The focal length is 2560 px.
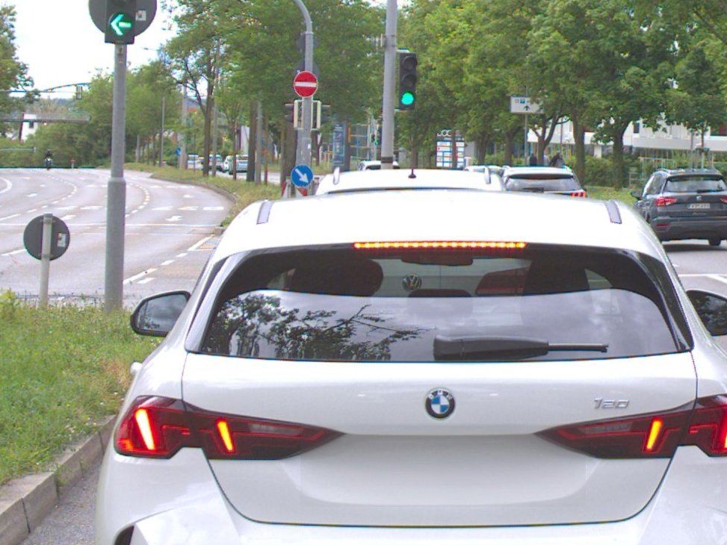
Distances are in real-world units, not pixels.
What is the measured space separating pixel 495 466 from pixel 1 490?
5.05m

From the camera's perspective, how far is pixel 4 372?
50.7 ft

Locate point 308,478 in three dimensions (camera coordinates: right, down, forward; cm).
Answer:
(-13, 50, 624)

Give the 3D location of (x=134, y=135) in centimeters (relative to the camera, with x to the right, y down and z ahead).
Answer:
(-200, -119, 2244)

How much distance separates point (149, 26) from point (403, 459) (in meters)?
16.4

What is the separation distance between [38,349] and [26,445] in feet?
18.1

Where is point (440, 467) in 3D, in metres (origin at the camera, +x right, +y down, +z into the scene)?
(0.19, 0.47, 6.20)

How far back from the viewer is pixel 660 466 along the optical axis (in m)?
6.23

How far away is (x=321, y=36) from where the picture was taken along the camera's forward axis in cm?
6492

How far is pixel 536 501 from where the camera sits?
247 inches

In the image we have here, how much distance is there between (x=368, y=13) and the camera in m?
66.6

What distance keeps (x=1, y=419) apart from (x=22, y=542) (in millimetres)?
2646

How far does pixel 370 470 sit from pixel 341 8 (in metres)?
59.5

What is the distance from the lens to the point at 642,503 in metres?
6.21

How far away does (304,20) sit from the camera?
64.9 meters

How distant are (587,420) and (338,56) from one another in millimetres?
58000

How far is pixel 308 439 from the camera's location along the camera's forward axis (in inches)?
244

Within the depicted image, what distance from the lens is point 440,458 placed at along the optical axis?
6.20 meters
